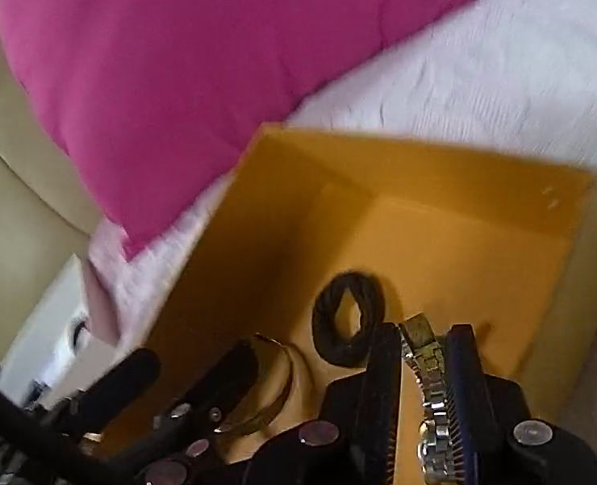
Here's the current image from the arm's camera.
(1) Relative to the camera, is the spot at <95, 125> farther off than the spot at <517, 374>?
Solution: yes
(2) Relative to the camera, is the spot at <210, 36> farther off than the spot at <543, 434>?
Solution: yes
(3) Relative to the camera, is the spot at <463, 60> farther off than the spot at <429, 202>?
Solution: yes
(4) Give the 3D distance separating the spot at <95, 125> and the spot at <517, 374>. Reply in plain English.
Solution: approx 14.7 inches
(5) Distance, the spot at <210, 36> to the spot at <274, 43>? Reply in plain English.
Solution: Roughly 2.0 inches.
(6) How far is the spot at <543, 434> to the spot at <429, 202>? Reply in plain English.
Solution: Close to 7.0 inches.
